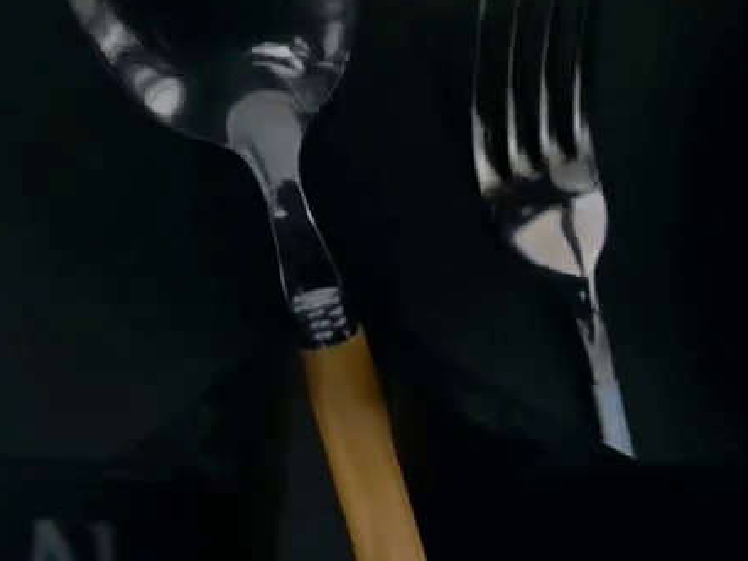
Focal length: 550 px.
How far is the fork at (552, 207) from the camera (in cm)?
10.1
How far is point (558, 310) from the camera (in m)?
0.108
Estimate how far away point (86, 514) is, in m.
0.034
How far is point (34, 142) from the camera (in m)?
0.093
